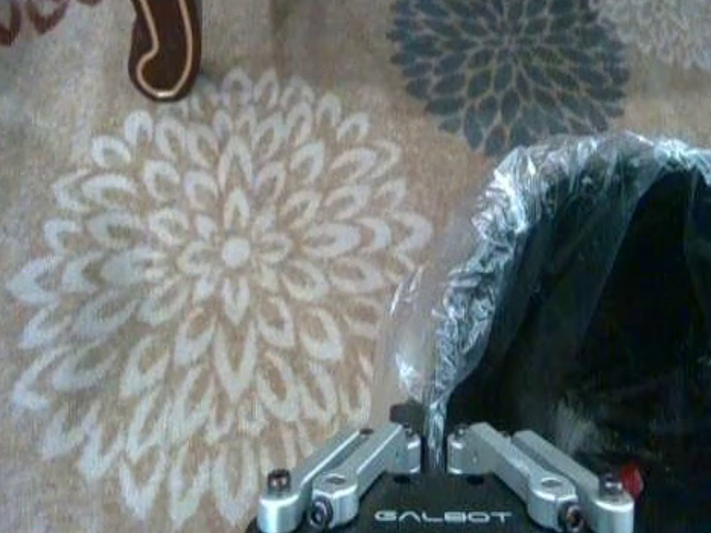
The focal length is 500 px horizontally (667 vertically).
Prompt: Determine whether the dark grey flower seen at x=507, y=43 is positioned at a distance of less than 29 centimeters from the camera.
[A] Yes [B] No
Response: B

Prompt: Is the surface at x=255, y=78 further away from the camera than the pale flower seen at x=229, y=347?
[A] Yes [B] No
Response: A

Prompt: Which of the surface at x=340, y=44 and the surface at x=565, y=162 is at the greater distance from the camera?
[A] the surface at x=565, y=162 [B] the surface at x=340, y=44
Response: B

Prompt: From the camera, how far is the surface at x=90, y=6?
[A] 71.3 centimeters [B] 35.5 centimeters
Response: A

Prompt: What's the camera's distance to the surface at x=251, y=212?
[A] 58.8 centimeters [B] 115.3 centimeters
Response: A

